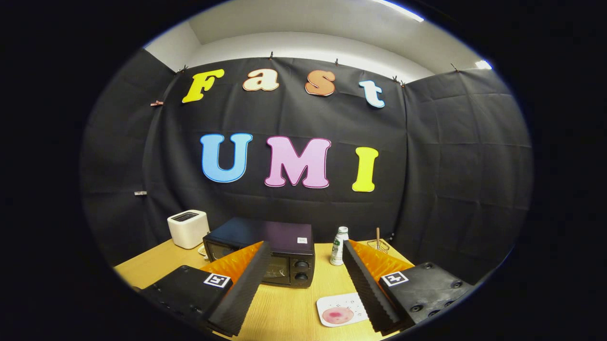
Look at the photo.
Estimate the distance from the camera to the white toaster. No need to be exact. It's roughly 50 centimeters from the lens.
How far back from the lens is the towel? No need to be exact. The camera can't see the towel from here.
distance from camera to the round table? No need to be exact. This image doesn't seem to have a round table in it.
